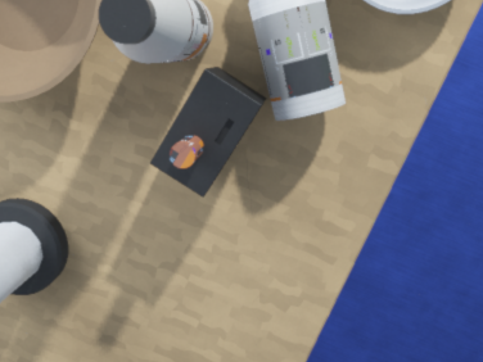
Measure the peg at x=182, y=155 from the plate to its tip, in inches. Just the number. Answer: 1.5
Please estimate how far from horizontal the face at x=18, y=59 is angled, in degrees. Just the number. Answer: 50
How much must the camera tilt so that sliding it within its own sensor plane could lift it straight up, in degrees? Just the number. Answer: 77
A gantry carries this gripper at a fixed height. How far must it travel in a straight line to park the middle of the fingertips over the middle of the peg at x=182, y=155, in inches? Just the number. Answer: 2.6
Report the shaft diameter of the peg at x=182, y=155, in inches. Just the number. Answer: 0.7
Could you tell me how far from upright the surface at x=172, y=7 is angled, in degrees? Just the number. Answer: 22
